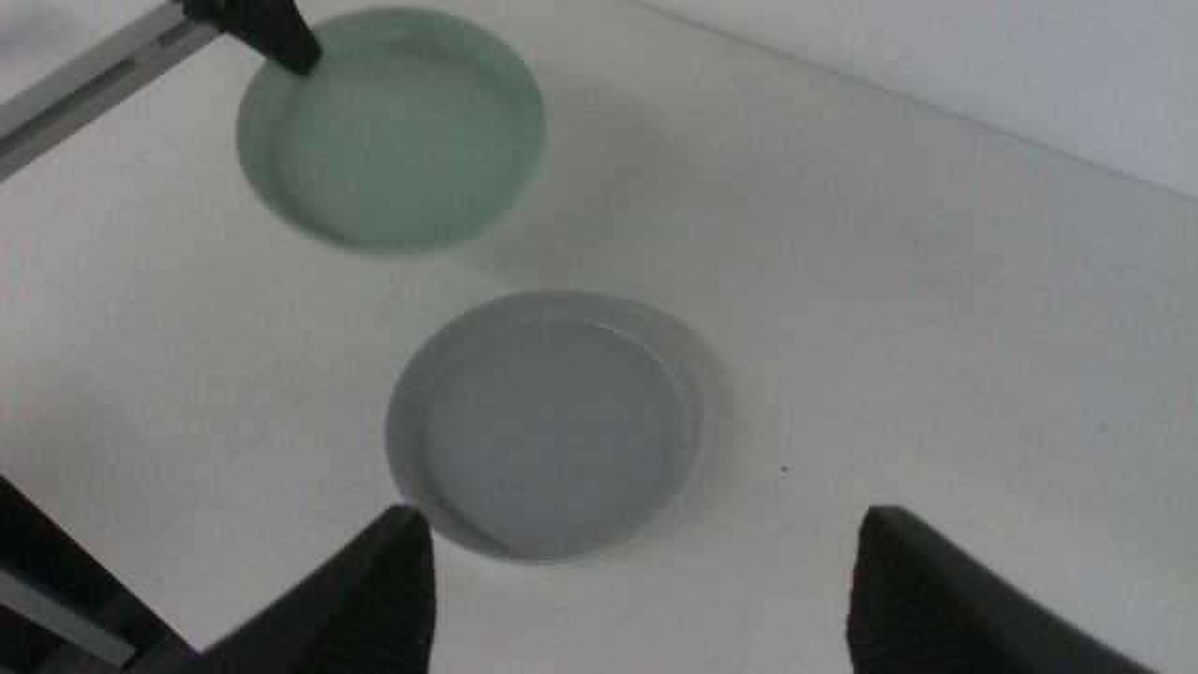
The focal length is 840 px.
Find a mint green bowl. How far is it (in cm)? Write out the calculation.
Position in the image: (394, 141)
Edges: (238, 129), (543, 129)
Apparent size = 543 - 238 = 305 px
Actual size: about 18.5 cm
Depth = focal length * actual size / apparent size = 840 * 18.5 / 305 = 51.0 cm
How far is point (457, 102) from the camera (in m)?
0.56
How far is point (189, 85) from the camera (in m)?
0.74
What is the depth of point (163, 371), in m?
0.55
